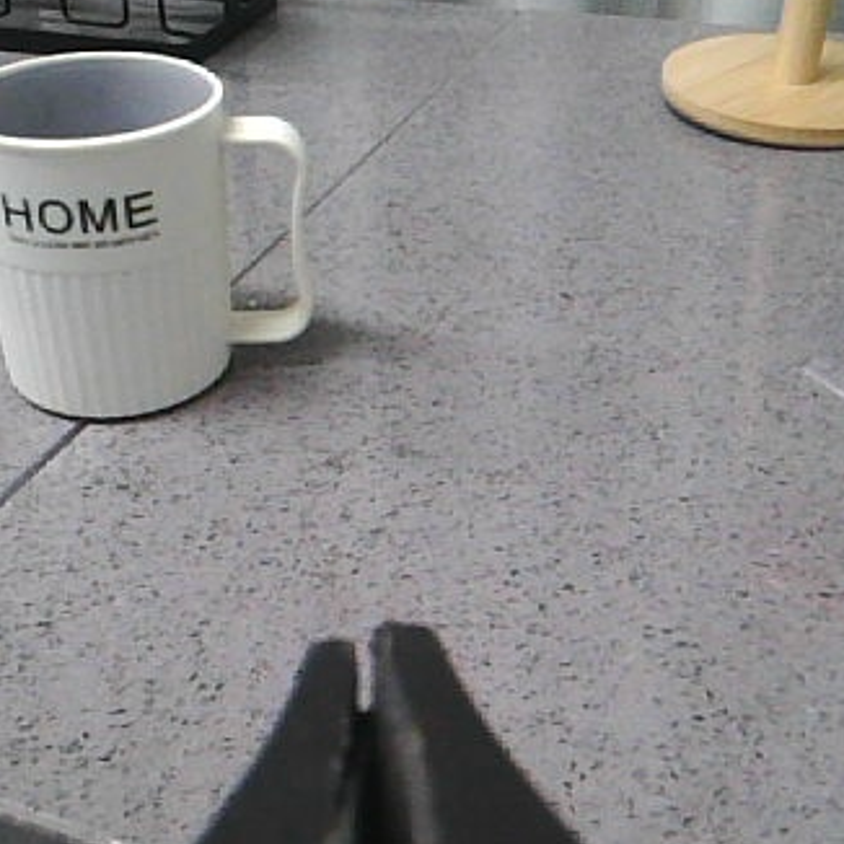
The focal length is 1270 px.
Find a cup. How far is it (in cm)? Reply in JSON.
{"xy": [91, 154], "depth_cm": 35.6}
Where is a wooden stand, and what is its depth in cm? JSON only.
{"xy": [788, 89], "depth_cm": 61.9}
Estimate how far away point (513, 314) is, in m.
0.463
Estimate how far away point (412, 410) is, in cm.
41.1
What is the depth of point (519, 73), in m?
0.685
